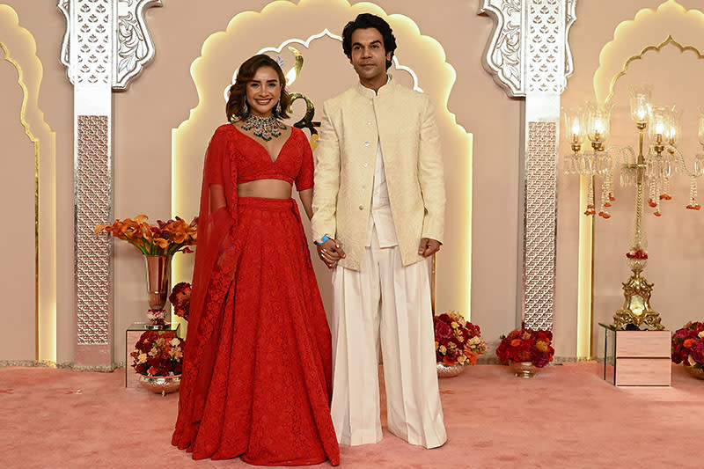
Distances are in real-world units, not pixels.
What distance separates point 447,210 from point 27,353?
2961mm

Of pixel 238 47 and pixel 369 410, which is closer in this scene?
pixel 369 410

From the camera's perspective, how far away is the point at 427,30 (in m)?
4.39

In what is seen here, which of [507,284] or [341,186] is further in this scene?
[507,284]

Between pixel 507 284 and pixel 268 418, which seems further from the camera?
pixel 507 284

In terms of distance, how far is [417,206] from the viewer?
283 cm

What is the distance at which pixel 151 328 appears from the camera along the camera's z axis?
3846 millimetres

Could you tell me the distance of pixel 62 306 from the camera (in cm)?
429

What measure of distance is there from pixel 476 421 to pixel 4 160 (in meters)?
3.39

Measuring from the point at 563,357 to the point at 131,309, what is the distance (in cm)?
293

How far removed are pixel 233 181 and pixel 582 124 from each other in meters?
2.44

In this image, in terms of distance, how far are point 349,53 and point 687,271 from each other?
3.08 metres

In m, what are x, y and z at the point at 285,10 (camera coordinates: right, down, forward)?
(-0.44, -1.49, 4.32)

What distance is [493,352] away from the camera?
14.6 ft

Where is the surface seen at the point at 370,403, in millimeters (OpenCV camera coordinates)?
(83, 741, 2844)

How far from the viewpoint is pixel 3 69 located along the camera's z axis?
4.28m

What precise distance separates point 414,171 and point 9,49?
305 cm

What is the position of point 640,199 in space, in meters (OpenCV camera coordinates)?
(1.85, -0.23, 4.17)

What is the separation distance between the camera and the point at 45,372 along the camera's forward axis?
13.6 ft

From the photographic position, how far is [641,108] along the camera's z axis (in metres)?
4.02

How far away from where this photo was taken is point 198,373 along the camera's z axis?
9.07 ft
